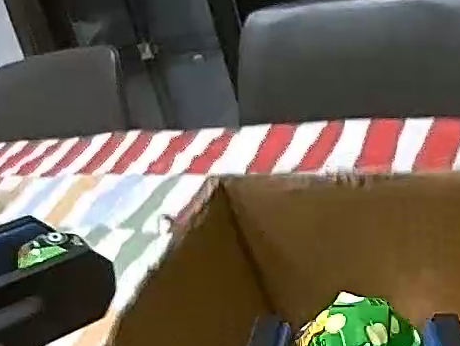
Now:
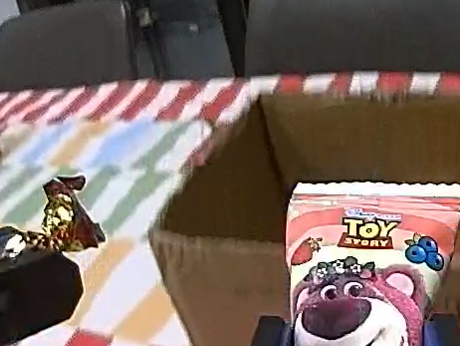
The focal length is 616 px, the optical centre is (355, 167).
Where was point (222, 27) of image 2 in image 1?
[223, 57]
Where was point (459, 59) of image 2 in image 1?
[454, 98]
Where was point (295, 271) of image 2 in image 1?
out of view
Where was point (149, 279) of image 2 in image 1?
out of view
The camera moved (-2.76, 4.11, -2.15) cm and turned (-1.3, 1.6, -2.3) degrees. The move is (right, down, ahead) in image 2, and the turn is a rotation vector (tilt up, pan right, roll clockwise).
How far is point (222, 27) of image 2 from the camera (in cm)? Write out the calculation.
Match in image 1: (223, 57)
Lens distortion: too large to triangulate
Depth ≈ 178.5 cm
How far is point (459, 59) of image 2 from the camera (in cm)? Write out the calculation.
Match in image 1: (454, 98)
Lens distortion: small
With the camera's turn undone = (454, 98) rotated by (1.3, -1.6, 2.3) degrees = (440, 88)
Disparity in y = 88 - 59 = 29 px
Pixels from centre = 88 - 167 = -79 px
Depth = (focal length * move down - pixels from centre * move ahead) / disparity = (616 * 4.11 - (-79) * (-2.15)) / 29 = (2531.76 - 169.85) / 29 = 2361.91 / 29 = 81.4 cm
